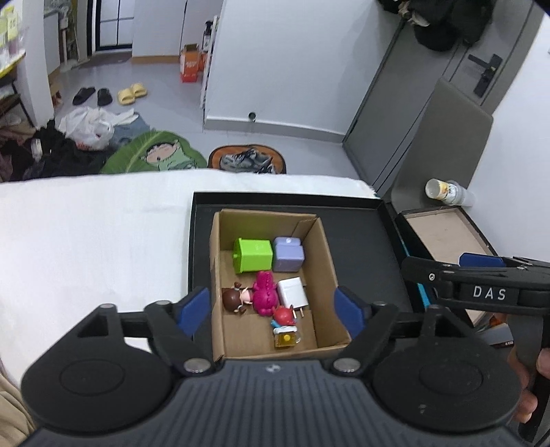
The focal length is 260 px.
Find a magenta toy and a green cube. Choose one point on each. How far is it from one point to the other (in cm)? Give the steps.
Magenta toy: at (265, 287), depth: about 37.4 cm
Green cube: at (253, 255), depth: about 37.7 cm
Gap in the image plane: about 5.1 cm
Depth gap = 37.7 - 37.4 = 0.3 cm
Total distance = sqrt(gap in the image plane^2 + depth gap^2) = sqrt(5.1^2 + 0.3^2) = 5.1 cm
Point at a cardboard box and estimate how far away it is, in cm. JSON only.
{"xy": [328, 268], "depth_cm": 34.9}
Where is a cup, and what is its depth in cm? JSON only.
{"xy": [447, 193], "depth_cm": 67.5}
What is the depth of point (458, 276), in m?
0.122
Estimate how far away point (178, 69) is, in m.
1.873
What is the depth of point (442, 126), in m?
0.599
